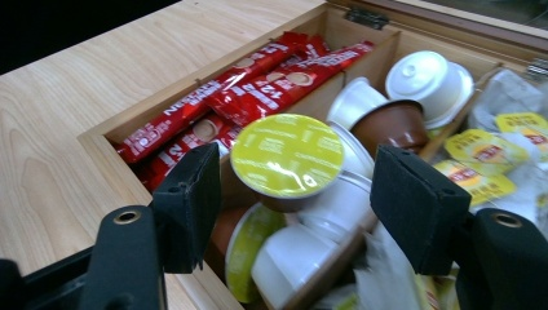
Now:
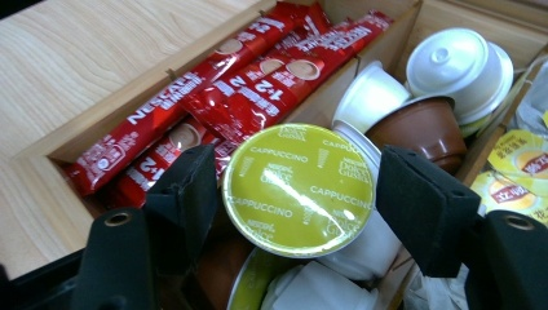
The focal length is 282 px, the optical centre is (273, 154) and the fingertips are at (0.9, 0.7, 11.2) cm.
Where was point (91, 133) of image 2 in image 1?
[135, 121]
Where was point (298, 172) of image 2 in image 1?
[287, 143]
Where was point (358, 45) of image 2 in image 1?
[345, 63]
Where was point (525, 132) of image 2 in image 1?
[480, 131]
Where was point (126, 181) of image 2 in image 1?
[157, 161]
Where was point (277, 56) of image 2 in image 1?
[281, 70]
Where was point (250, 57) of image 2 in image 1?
[259, 71]
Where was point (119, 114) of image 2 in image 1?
[157, 108]
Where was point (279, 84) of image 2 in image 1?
[280, 88]
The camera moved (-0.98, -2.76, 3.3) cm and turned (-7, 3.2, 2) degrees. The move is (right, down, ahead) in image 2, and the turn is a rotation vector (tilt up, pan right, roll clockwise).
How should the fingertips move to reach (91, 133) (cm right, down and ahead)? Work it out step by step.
In image 1: (135, 121)
Lens distortion: small
Without the rotation = (135, 121) rotated by (7, -3.2, -2) degrees = (110, 89)
Shift in y = 89 - 133 = -44 px
Pixels from centre = 89 - 154 = -65 px
Depth = (focal length × move down - pixels from centre × move ahead) / shift = (282 × (-2.76) - (-65) × 3.3) / (-44) = (-778.32 - (-214.5)) / (-44) = -563.82 / (-44) = 12.8 cm
Right of the camera = (x - centre x) × depth / focal length = (91 - 273) × 12.8 / 282 = -8.3 cm
Down from the camera = (y - centre y) × depth / focal length = (133 - 154) × 12.8 / 282 = -1.0 cm
From the fingertips = (right, down, depth) - fingertips = (-8.3, -1.0, 12.8) - (0.9, 0.7, 11.2) = (-9.2, -1.7, 1.6) cm
Between the fingers? no
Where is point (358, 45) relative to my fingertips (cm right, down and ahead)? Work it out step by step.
In image 1: (345, 63)
Lens distortion: small
Without the rotation = (345, 63) rotated by (7, -3.2, -2) degrees = (328, 22)
Shift in x = 328 - 358 = -30 px
Pixels from centre = 328 - 273 = 55 px
Depth = (focal length × move right - pixels from centre × move ahead) / shift = (282 × (-0.98) - 55 × 3.3) / (-30) = (-276.36 - 181.5) / (-30) = -457.86 / (-30) = 15.3 cm
Right of the camera = (x - centre x) × depth / focal length = (358 - 273) × 15.3 / 282 = 4.6 cm
Down from the camera = (y - centre y) × depth / focal length = (45 - 154) × 15.3 / 282 = -5.9 cm
From the fingertips = (right, down, depth) - fingertips = (4.6, -5.9, 15.3) - (0.9, 0.7, 11.2) = (3.7, -6.6, 4.1) cm
Between the fingers? no
